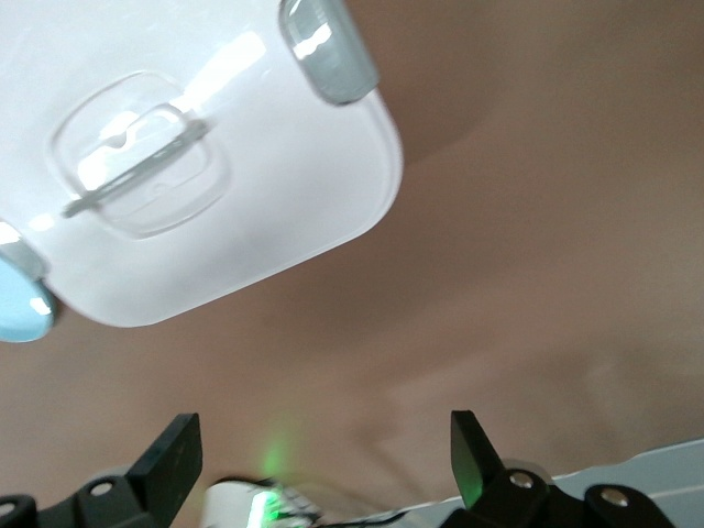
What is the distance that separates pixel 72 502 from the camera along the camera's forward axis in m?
0.101

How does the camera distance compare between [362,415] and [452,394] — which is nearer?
[452,394]

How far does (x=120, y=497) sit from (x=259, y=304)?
474mm

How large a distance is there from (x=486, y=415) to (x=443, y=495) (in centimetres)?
25.7

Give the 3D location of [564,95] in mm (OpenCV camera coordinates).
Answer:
(189, -153, 379)

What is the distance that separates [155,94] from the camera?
0.269 meters

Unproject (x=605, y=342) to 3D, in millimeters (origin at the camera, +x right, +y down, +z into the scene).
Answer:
(318, 97, 535)

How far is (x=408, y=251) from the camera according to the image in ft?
1.618

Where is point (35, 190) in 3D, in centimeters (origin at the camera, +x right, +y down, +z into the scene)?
(-24.3, -5.7, 32.1)

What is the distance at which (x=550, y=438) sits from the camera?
2.161 ft

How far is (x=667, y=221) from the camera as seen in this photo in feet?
1.426

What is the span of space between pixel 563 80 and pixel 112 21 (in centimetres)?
35.0

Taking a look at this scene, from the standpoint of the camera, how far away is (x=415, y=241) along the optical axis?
0.485 meters

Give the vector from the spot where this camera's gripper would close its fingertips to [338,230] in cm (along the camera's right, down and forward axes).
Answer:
(-0.1, -8.5, 14.6)

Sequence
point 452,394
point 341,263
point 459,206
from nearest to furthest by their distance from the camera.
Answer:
point 459,206, point 341,263, point 452,394

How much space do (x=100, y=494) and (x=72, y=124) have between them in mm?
273

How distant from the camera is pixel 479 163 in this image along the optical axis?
424 mm

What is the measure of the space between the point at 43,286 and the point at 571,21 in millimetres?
708

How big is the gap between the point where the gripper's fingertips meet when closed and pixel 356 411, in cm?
54.3

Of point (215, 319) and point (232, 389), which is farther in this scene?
point (232, 389)

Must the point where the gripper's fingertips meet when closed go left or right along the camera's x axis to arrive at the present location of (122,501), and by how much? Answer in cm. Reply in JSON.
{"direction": "left", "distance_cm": 4.4}

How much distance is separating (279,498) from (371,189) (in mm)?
797

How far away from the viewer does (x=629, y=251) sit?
1.504 ft

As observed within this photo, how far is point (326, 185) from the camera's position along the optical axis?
0.290 m

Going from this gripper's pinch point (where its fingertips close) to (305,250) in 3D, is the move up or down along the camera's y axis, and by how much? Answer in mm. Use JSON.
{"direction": "up", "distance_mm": 72}

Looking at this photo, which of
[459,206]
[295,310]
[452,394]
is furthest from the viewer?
[452,394]

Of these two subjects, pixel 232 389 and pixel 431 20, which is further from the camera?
pixel 232 389
